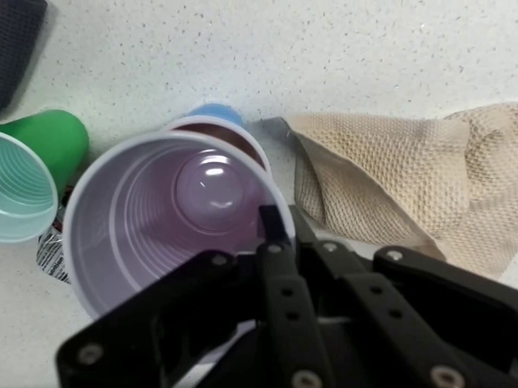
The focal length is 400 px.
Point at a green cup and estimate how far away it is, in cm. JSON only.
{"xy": [4, 165], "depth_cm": 34.6}
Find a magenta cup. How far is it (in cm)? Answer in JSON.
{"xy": [169, 195], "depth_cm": 25.1}
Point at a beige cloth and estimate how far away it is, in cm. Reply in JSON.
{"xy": [431, 186], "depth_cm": 32.5}
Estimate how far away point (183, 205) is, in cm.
26.1
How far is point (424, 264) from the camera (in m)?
0.12
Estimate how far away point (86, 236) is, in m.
0.18
